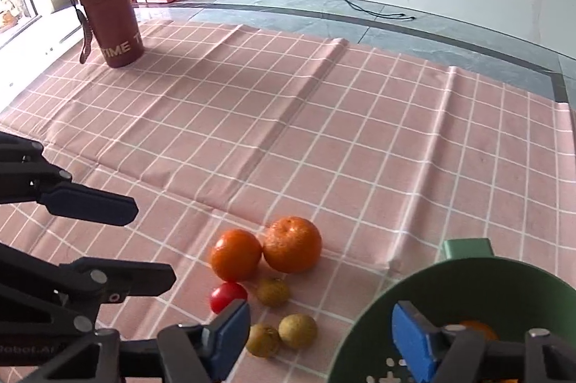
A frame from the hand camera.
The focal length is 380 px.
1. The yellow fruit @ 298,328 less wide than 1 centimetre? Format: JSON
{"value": false}
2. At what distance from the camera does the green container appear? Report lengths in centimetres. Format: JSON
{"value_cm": 23.1}
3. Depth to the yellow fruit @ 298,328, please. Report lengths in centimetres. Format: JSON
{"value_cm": 25.9}
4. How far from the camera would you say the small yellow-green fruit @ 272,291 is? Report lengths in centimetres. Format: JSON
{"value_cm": 27.8}
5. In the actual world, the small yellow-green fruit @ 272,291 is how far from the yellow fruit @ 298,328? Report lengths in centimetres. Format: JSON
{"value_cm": 3.6}
